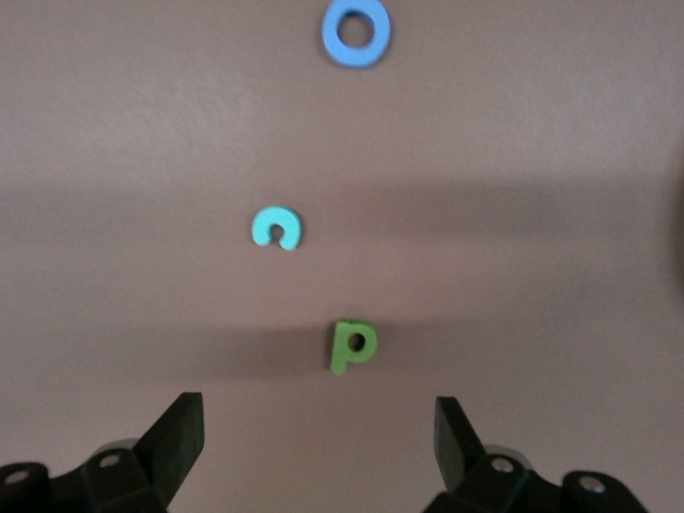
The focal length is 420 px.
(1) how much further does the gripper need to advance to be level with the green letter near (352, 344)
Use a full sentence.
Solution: The along-axis distance from the fingertips to the green letter near (352, 344) works out to 79 mm.
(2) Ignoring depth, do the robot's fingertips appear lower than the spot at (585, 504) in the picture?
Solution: No.
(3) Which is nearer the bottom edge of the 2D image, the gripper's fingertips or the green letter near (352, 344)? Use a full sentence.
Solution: The gripper's fingertips are nearer the bottom of the 2D image than the green letter near (352, 344).
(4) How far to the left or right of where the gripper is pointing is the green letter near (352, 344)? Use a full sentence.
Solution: For the fingers to line up with the green letter near (352, 344), the hand should shift 14 mm right.
